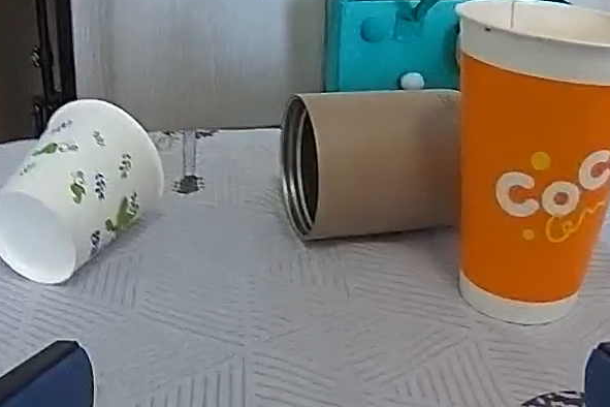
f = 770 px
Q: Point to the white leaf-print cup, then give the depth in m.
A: (73, 191), 0.339 m
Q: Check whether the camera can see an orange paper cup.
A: yes
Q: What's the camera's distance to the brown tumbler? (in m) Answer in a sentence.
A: It's 0.372 m away.
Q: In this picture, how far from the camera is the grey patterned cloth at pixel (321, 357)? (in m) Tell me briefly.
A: Depth: 0.308 m.
